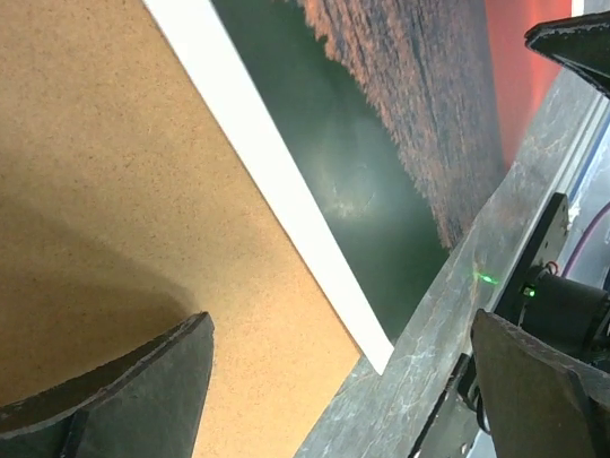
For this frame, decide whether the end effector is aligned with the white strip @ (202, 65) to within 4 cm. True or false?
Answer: false
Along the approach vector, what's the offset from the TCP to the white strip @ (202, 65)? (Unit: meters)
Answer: 0.042 m
